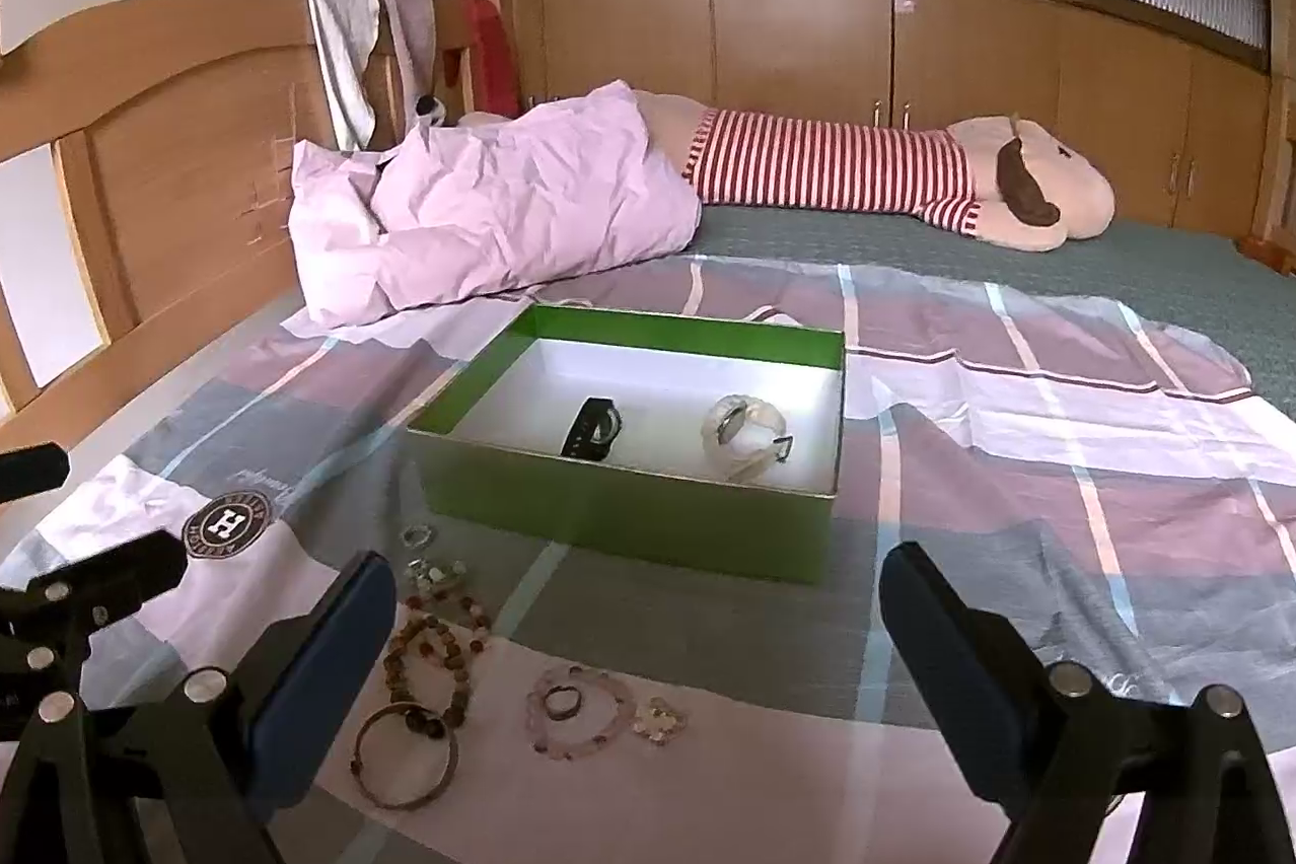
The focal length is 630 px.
Ignore everything else; how wide is the box? 0.294m
Find the depth of the box. 0.549m
